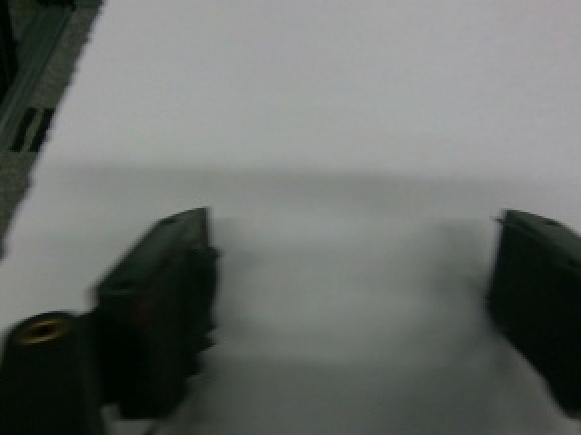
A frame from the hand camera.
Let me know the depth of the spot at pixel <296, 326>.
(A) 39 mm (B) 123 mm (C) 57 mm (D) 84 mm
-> B
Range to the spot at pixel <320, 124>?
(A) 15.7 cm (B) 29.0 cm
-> A
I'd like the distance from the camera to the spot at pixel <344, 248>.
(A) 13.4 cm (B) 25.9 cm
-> A
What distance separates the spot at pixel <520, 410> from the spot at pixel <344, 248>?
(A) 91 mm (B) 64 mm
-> B
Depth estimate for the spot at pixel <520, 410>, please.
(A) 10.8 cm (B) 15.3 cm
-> A
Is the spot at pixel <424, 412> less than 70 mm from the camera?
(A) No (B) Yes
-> A
